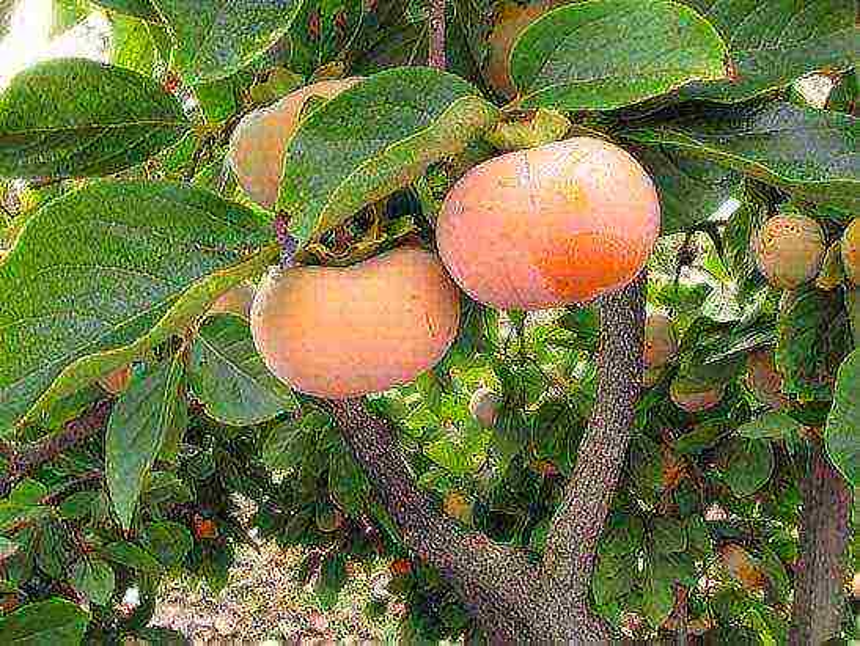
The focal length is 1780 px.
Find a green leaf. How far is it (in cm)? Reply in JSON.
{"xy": [376, 143], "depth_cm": 57.8}
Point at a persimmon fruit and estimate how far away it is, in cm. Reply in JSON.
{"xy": [549, 225], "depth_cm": 58.3}
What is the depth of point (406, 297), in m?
0.619
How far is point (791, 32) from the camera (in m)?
0.656
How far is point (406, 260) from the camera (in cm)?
63.1
